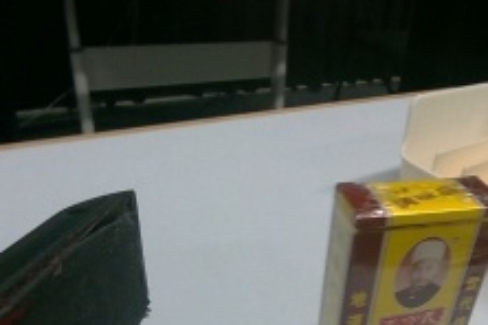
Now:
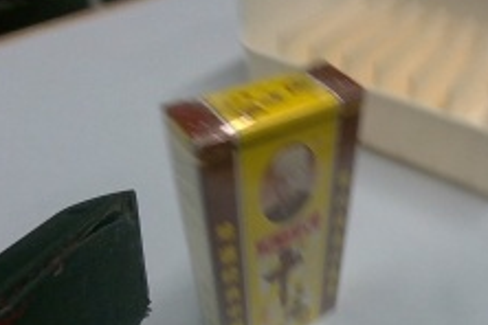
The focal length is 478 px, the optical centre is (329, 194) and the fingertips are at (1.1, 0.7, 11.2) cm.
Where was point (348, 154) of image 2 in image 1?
[481, 264]
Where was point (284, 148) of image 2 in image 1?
[427, 239]
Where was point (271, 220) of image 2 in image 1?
[399, 302]
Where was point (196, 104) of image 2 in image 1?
[362, 186]
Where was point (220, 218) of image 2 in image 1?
[358, 286]
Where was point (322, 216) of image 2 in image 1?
[444, 314]
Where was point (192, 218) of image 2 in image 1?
[332, 280]
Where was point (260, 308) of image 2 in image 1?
out of view
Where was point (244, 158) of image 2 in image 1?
[391, 237]
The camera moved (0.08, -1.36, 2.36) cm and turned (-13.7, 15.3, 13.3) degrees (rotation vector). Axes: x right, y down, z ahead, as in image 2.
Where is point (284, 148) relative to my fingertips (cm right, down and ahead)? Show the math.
Match in image 1: (427, 239)
Lens distortion: small
Without the rotation = (427, 239) rotated by (13.7, -15.3, -13.3) degrees = (293, 116)
Parallax in y = 116 − 148 = -32 px
Pixels from centre = 116 − 194 = -78 px
Depth = (focal length × move down − pixels from centre × move ahead) / parallax = (478 × (-1.36) − (-78) × 2.36) / (-32) = (-650.08 − (-184.08)) / (-32) = -466 / (-32) = 14.6 cm
Right of the camera = (x − centre x) × depth / focal length = (284 − 329) × 14.6 / 478 = -1.4 cm
Down from the camera = (y − centre y) × depth / focal length = (148 − 194) × 14.6 / 478 = -1.4 cm
From the fingertips = (right, down, depth) − fingertips = (-1.4, -1.4, 14.6) − (1.1, 0.7, 11.2) = (-2.5, -2.1, 3.4) cm
If I closed now, would that point be between the fingertips? no
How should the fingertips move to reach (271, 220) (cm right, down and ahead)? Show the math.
Match in image 1: (399, 302)
Lens distortion: small
Without the rotation = (399, 302) rotated by (13.7, -15.3, -13.3) degrees = (280, 182)
Parallax in y = 182 − 220 = -38 px
Pixels from centre = 182 − 194 = -12 px
Depth = (focal length × move down − pixels from centre × move ahead) / parallax = (478 × (-1.36) − (-12) × 2.36) / (-38) = (-650.08 − (-28.32)) / (-38) = -621.76 / (-38) = 16.4 cm
Right of the camera = (x − centre x) × depth / focal length = (271 − 329) × 16.4 / 478 = -2.0 cm
Down from the camera = (y − centre y) × depth / focal length = (220 − 194) × 16.4 / 478 = 0.9 cm
From the fingertips = (right, down, depth) − fingertips = (-2.0, 0.9, 16.4) − (1.1, 0.7, 11.2) = (-3.1, 0.2, 5.2) cm
If I closed now, would that point be between the fingertips? no
